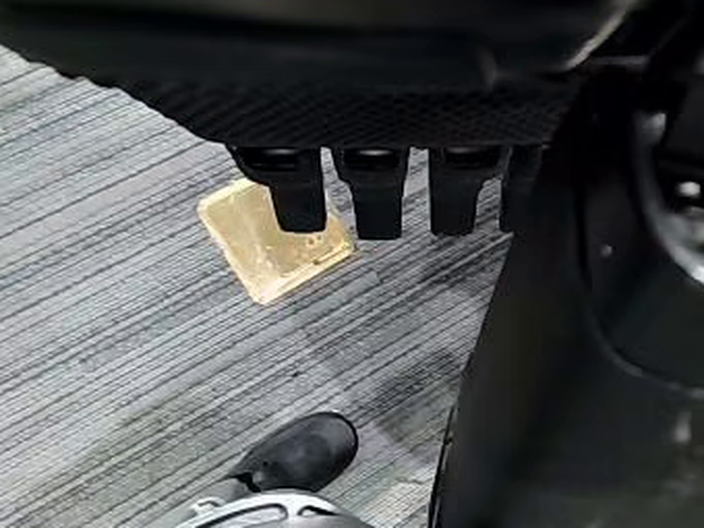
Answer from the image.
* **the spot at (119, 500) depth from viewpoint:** 56.5 centimetres
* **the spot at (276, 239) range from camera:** 61.7 centimetres
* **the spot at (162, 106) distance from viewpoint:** 8.5 centimetres
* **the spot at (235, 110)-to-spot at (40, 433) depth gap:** 48.6 centimetres
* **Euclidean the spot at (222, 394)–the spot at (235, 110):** 53.2 centimetres
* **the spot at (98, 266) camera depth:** 60.3 centimetres
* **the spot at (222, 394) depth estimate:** 58.8 centimetres
